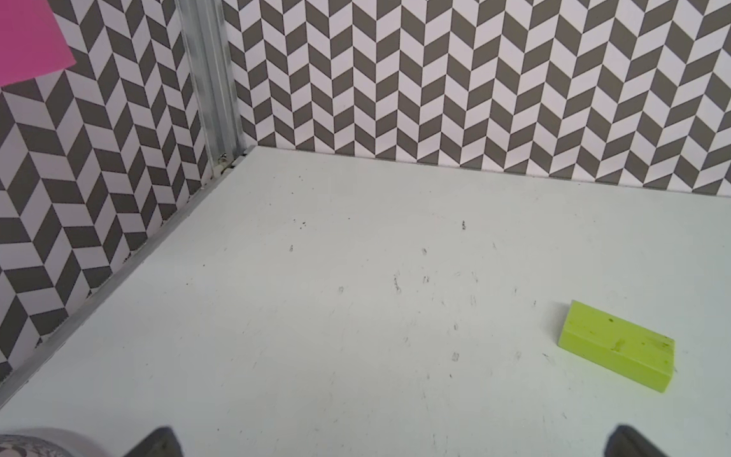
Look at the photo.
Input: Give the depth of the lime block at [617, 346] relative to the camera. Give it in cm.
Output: 26.1 cm
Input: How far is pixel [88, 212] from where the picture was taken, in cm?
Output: 36.7 cm
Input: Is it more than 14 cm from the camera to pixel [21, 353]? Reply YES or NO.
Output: YES
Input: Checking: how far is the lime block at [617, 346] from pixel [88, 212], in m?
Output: 0.407 m
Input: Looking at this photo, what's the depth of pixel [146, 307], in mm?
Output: 304 mm
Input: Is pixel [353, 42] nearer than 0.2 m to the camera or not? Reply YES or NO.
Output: NO
